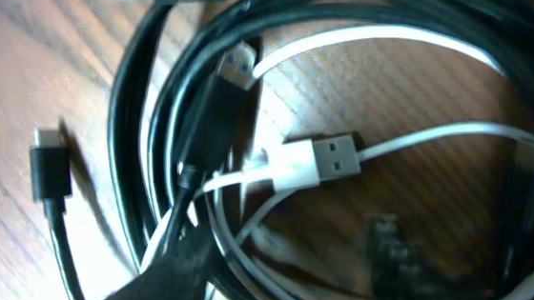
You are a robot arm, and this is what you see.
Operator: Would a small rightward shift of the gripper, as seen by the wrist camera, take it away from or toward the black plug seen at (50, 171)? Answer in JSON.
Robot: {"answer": "away from"}
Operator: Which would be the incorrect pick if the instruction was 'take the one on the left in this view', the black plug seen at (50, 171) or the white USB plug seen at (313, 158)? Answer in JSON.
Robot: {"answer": "the white USB plug"}
